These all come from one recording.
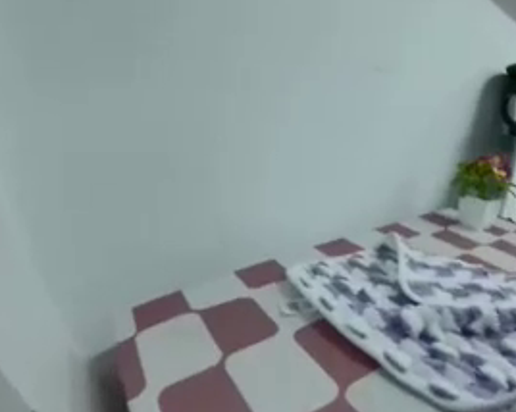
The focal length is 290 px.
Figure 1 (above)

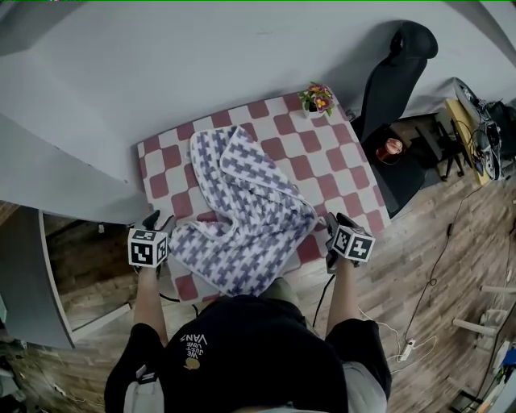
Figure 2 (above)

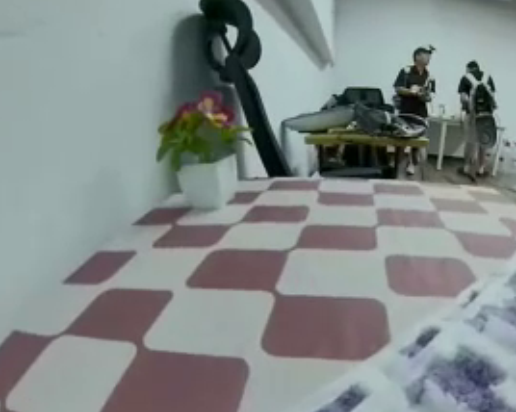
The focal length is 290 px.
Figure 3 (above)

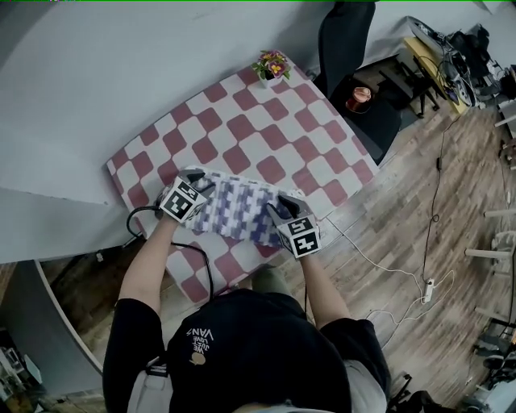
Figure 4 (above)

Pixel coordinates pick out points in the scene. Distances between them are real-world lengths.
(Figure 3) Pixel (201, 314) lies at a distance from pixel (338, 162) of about 196.1 cm.
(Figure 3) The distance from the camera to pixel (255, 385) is 14.0 cm.
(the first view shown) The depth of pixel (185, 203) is 41.8 cm.
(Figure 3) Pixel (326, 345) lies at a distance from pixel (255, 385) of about 5.1 cm.
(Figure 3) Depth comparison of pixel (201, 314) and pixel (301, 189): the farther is pixel (301, 189).
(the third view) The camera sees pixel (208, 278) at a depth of 26.1 cm.
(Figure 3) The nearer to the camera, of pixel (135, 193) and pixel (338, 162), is pixel (135, 193).
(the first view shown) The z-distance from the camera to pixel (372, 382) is 19.4 cm.
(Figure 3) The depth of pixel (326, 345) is 16.0 cm.
